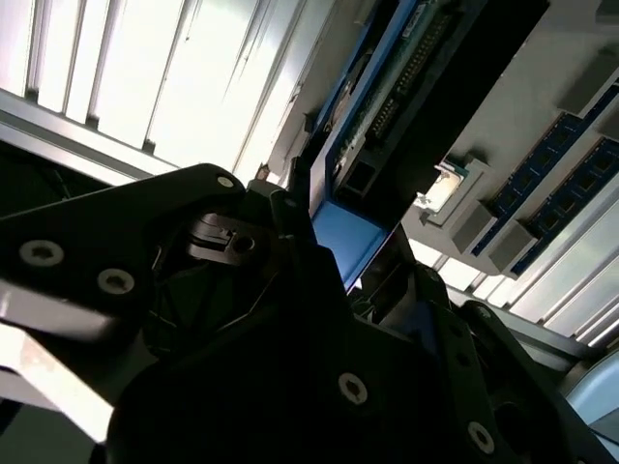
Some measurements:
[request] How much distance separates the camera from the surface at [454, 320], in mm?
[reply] about 97 mm
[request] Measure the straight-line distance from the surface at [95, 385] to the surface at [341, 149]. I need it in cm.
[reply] about 9.7 cm
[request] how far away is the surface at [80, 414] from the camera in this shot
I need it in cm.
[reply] about 6.2 cm
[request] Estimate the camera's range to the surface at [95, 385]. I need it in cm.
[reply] about 6.0 cm
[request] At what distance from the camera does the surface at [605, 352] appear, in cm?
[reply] about 35.4 cm
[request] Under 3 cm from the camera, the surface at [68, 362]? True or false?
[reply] false
